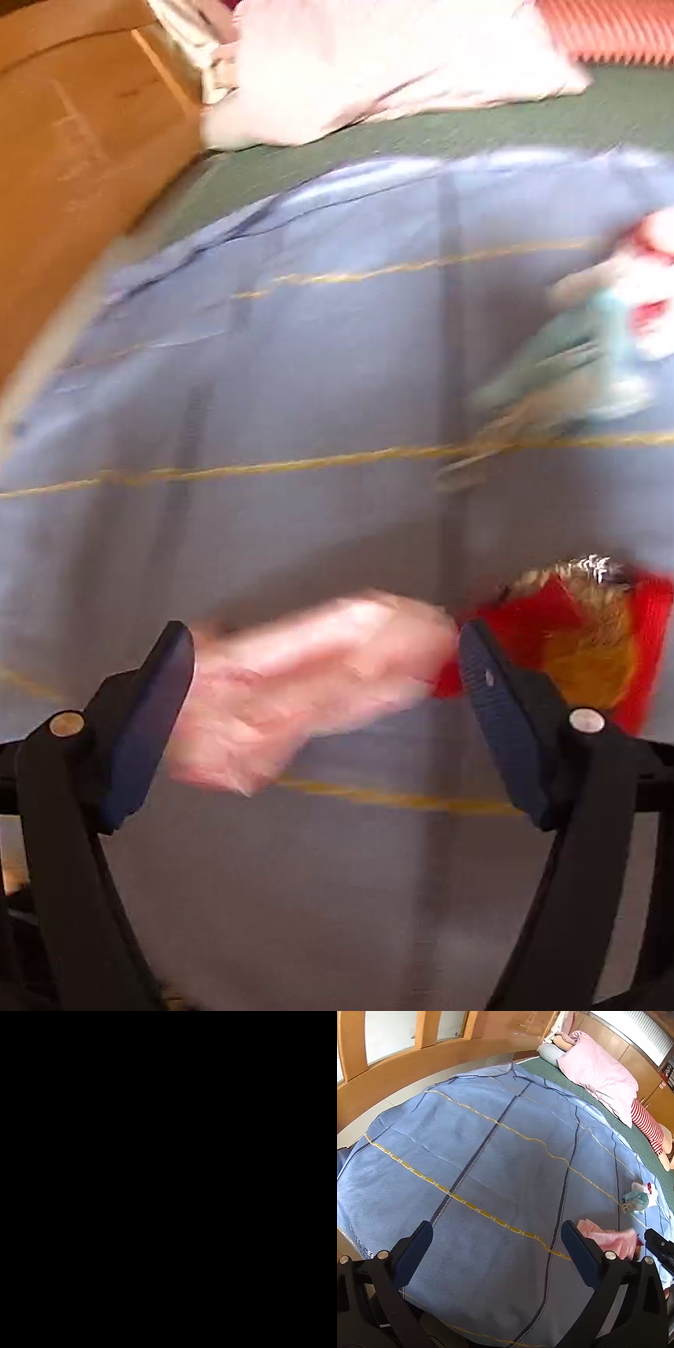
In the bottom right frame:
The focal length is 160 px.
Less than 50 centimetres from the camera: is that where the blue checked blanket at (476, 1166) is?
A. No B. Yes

B. Yes

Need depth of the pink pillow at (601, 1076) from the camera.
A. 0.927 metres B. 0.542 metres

B. 0.542 metres

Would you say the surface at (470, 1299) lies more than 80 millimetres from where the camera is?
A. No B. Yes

B. Yes

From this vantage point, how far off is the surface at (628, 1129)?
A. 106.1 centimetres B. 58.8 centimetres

B. 58.8 centimetres

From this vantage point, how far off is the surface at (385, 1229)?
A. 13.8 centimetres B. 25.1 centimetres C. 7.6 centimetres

A. 13.8 centimetres

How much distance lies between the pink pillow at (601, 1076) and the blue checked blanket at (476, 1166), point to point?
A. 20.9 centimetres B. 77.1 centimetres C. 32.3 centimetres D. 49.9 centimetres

B. 77.1 centimetres

